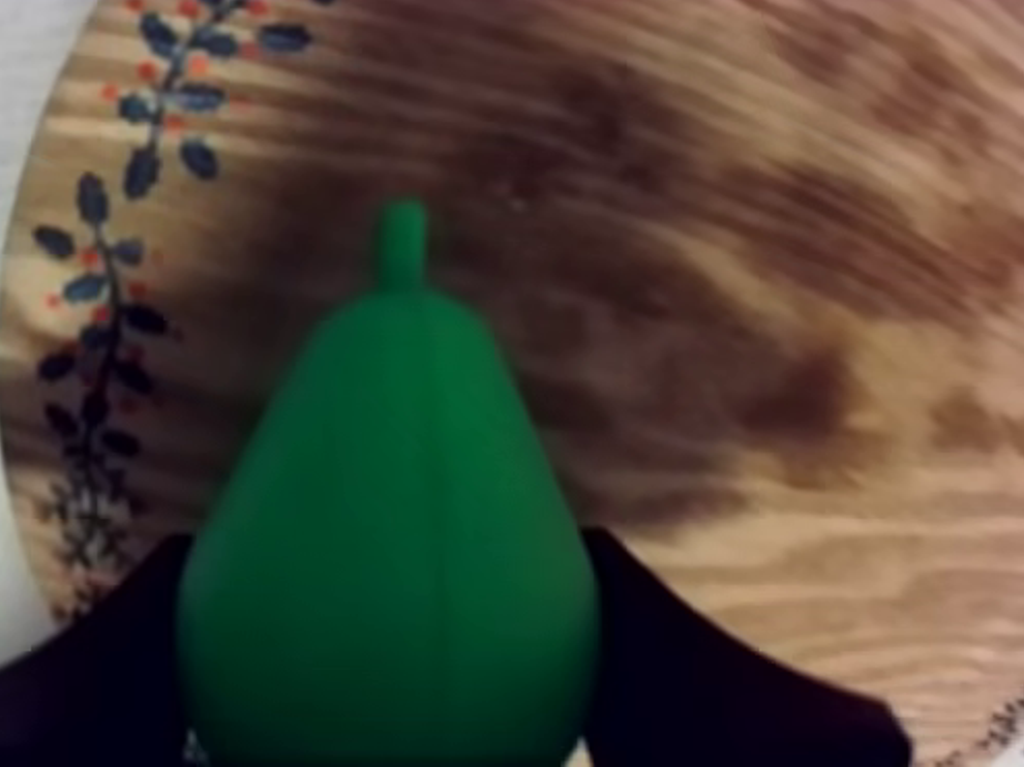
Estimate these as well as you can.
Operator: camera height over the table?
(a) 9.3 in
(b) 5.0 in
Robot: (b)
